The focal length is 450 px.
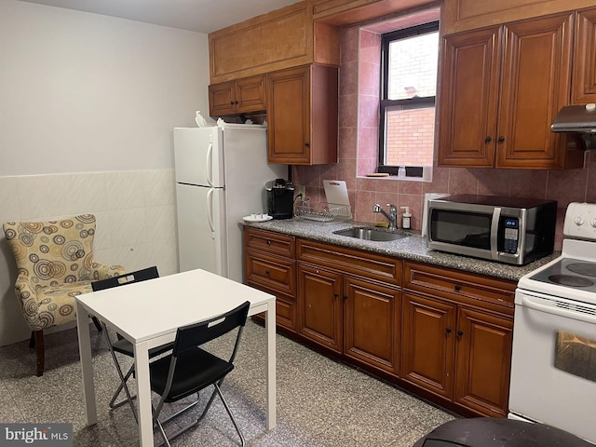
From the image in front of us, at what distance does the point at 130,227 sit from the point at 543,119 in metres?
3.41

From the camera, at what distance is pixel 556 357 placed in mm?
2047

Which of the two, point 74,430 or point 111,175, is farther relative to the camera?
point 111,175

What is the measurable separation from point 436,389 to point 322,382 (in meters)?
0.74

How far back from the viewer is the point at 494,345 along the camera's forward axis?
2.32 meters

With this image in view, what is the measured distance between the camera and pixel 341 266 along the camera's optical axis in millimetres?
3084

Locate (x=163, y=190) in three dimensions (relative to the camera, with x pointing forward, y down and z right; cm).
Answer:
(432, -32, -129)

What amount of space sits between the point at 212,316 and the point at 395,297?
121 cm

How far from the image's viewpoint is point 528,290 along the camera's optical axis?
208 cm

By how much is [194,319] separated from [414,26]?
8.93ft

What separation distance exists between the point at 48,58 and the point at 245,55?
160 centimetres

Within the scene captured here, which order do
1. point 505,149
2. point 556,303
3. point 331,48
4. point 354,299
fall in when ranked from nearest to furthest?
point 556,303, point 505,149, point 354,299, point 331,48

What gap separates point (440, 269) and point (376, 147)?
1.55m

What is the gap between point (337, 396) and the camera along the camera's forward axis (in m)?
2.80

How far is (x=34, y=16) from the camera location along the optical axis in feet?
11.4

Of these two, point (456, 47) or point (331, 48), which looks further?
point (331, 48)

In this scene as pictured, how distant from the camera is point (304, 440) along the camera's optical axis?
2379 mm

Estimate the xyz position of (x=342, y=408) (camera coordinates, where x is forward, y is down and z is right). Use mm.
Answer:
(2670, 1098, 263)

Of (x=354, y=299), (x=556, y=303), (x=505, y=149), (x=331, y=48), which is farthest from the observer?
(x=331, y=48)

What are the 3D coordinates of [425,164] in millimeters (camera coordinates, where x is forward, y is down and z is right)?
(3463, -456, 979)

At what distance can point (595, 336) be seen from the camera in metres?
1.89

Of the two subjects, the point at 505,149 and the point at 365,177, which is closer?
the point at 505,149

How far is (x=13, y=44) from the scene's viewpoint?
3426 mm
